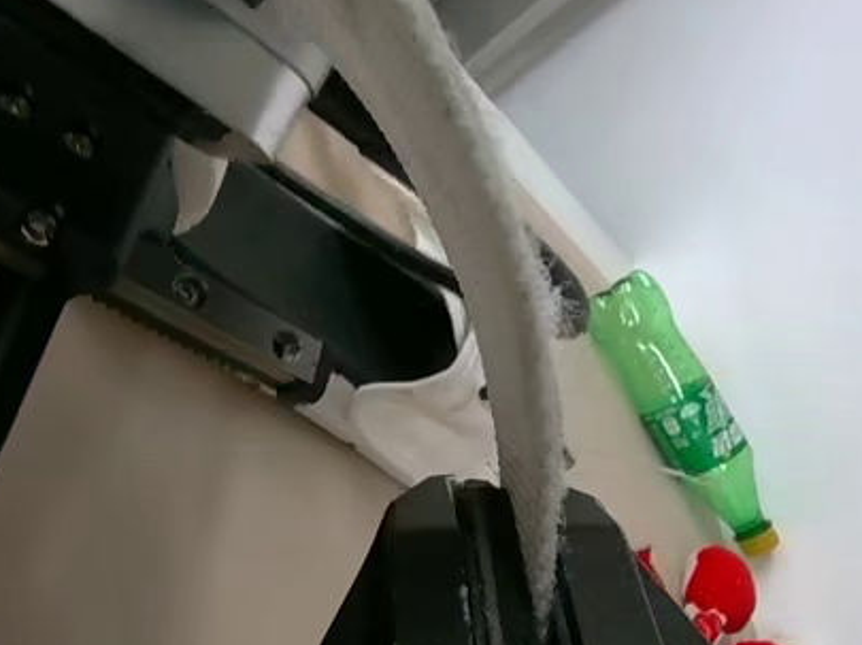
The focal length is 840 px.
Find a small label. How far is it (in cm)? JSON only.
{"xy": [694, 433], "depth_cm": 61.9}
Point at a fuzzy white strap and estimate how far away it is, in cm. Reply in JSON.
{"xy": [392, 75], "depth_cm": 6.7}
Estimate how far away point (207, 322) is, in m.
0.25
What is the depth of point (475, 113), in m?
0.06
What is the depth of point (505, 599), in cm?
6.7
